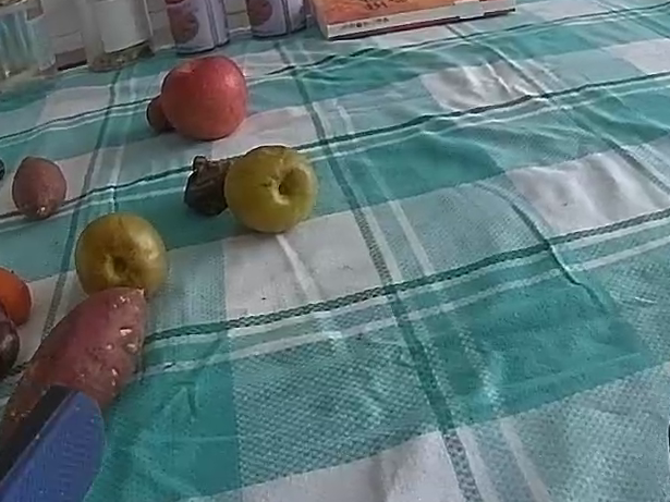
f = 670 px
Which way should a virtual pan shift the view, left or right, so that the red apple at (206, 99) drifts toward the centre? left
From the viewpoint of someone looking out from the camera, is the red apple on their right or left? left
